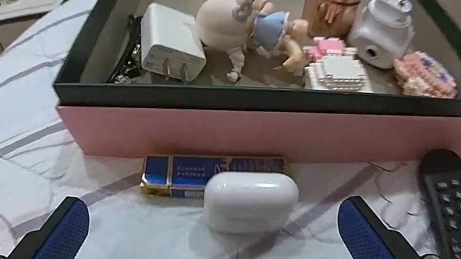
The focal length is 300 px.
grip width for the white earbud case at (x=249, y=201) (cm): 4.3
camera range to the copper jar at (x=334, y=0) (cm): 21.0
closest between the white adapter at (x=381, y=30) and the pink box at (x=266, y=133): pink box
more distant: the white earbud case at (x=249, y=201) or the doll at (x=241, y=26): doll
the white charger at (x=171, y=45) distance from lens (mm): 185
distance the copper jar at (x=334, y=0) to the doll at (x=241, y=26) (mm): 84
